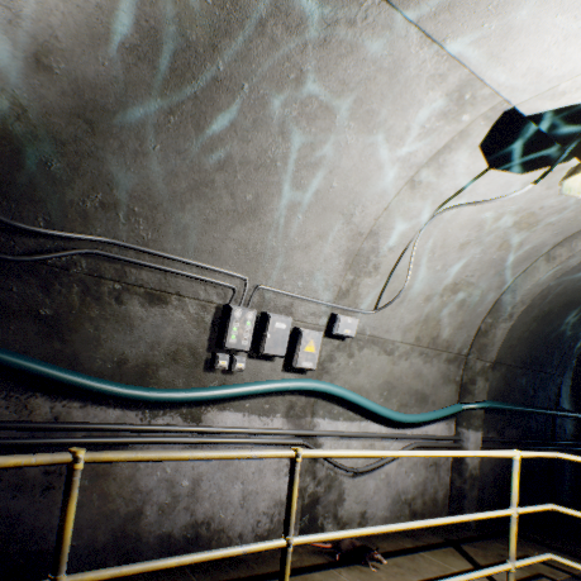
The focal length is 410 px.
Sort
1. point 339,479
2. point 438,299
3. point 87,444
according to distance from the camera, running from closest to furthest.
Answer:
point 87,444 → point 339,479 → point 438,299

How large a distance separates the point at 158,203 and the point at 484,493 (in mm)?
5911

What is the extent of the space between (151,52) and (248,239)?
4.94 ft

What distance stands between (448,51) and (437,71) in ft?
0.86

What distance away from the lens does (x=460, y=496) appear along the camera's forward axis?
5251 mm

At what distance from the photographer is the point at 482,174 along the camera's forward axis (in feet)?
13.1

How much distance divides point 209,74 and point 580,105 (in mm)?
2556

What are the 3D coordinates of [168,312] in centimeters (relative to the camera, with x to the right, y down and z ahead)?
(-101, 19, 327)

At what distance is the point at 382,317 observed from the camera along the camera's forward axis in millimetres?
4690

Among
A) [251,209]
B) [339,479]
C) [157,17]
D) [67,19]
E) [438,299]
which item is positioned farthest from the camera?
[438,299]

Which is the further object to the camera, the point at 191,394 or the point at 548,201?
the point at 548,201

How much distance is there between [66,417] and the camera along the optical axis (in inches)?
107

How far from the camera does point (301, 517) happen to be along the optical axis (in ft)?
12.9

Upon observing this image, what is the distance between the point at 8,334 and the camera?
98.5 inches

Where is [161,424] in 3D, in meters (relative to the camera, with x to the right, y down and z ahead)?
(-1.05, 1.10, 3.10)

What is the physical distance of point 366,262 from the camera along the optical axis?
4.28 metres

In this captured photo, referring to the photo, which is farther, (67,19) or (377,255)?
(377,255)

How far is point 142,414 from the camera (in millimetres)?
3087

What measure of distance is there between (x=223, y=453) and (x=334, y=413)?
8.32ft

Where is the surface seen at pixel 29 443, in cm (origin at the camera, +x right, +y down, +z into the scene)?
(-171, 100, 240)

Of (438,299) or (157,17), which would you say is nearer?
(157,17)

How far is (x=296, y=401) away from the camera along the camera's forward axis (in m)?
4.05

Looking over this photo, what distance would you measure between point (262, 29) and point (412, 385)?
4.06m
